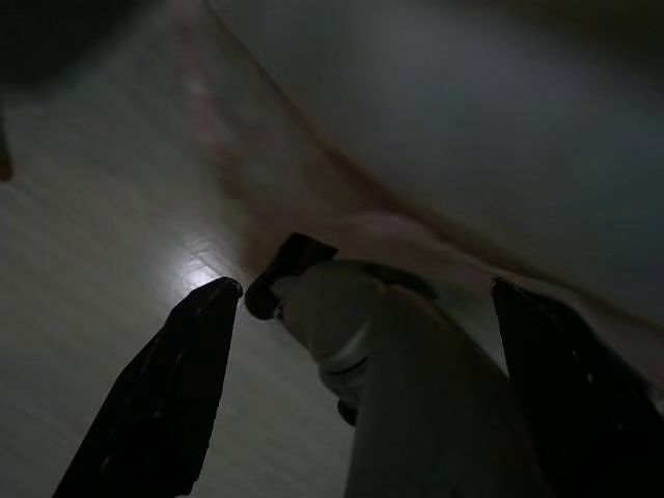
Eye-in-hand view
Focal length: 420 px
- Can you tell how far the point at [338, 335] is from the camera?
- 25.3 cm
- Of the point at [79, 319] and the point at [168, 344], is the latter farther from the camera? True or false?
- false
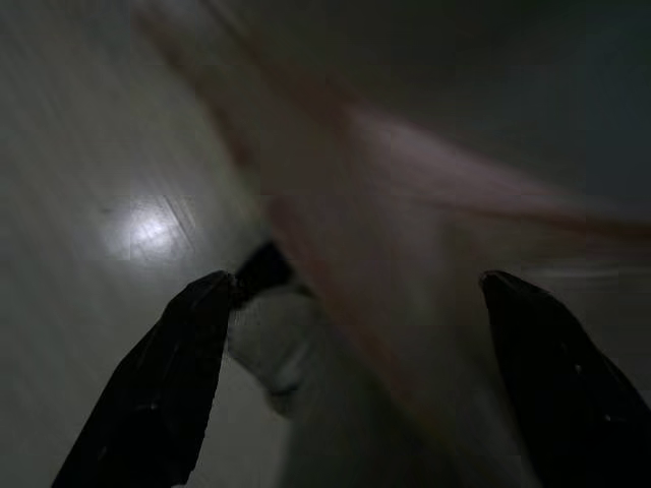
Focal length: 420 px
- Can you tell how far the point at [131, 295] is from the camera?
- 56.0 cm
